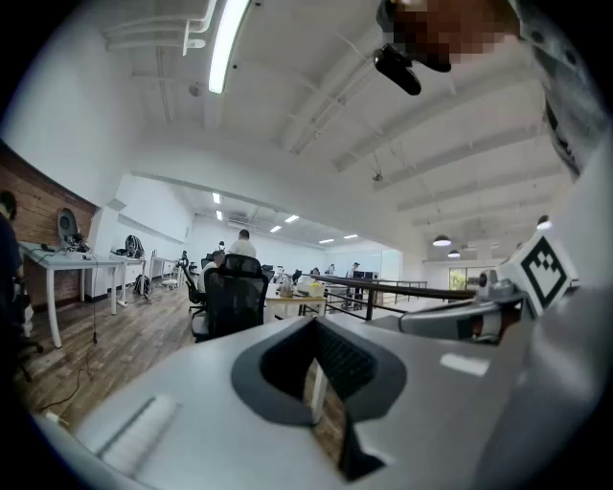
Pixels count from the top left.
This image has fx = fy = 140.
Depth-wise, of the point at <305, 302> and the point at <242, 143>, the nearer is the point at <305, 302>.
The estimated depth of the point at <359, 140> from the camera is 2.50 meters.
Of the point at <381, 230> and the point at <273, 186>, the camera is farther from the point at <381, 230>.
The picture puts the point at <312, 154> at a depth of 3.02 meters.
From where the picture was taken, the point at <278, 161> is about 2.62 meters away.
